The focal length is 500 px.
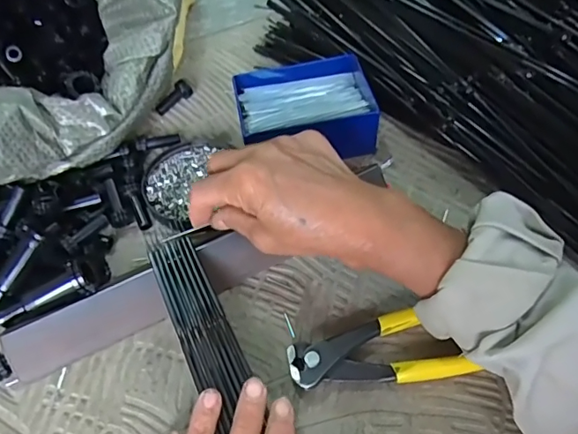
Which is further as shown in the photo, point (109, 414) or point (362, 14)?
point (362, 14)

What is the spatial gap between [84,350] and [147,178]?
0.143 metres

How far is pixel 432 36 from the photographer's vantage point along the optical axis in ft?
1.373

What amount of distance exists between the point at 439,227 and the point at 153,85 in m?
0.261

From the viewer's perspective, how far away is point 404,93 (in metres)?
0.416

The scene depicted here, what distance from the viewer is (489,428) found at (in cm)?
29.0

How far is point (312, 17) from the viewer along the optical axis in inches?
18.54

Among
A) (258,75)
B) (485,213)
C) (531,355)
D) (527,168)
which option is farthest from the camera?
(258,75)

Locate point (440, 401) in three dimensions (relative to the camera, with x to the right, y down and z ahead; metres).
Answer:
(0.090, 0.110, 0.302)

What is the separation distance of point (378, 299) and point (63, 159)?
0.851 ft

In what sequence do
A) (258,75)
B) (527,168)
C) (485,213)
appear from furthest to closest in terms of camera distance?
(258,75) > (527,168) > (485,213)

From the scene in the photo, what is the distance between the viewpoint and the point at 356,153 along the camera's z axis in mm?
424

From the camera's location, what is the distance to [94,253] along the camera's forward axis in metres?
0.359

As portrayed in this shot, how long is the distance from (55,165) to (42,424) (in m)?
0.187

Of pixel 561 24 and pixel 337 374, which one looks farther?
pixel 561 24

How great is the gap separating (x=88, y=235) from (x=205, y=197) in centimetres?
11.8

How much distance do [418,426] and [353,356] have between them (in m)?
0.053

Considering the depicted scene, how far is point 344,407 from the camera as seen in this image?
30.2 centimetres

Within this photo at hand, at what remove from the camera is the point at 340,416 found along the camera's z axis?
0.982 feet

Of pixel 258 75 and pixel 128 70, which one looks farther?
pixel 258 75

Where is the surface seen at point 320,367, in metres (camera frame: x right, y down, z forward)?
(0.019, 0.090, 0.303)

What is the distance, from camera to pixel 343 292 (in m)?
0.349

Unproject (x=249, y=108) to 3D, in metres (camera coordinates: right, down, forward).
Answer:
(-0.033, -0.091, 0.425)
